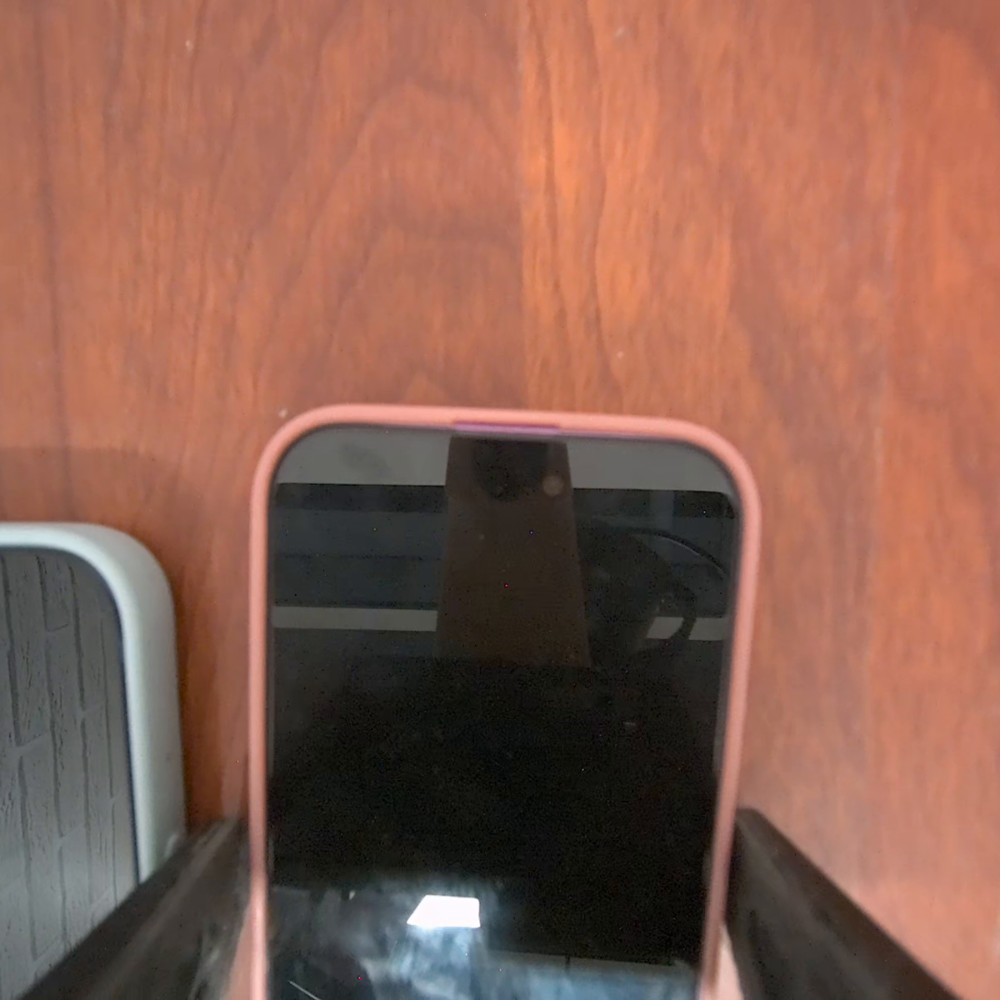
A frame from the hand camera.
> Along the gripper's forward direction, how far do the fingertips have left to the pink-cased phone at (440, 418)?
1.6cm.
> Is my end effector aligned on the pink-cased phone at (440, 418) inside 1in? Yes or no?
No.
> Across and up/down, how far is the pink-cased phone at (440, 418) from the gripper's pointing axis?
0.7cm to the left; 6.2cm up.
